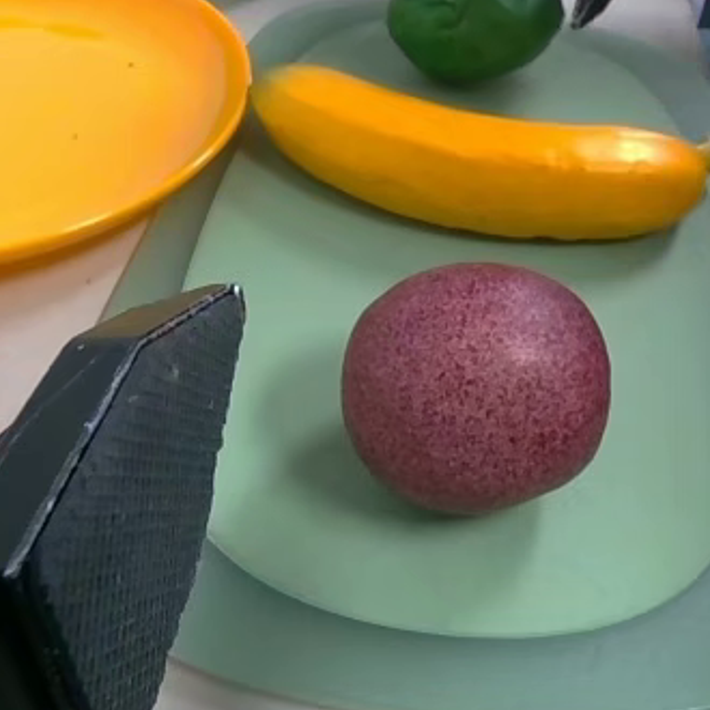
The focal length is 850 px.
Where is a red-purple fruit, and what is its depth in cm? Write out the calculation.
Position in the image: (478, 388)
Opposite edges: (343, 389), (609, 389)
Apparent span = 609 − 343 = 266 px
Physical span ≈ 5.9 cm
Depth = focal length × physical span ÷ apparent span = 850 × 5.9 ÷ 266 = 18.9 cm
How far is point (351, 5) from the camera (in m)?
0.40
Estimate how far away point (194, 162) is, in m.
0.27
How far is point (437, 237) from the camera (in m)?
0.28
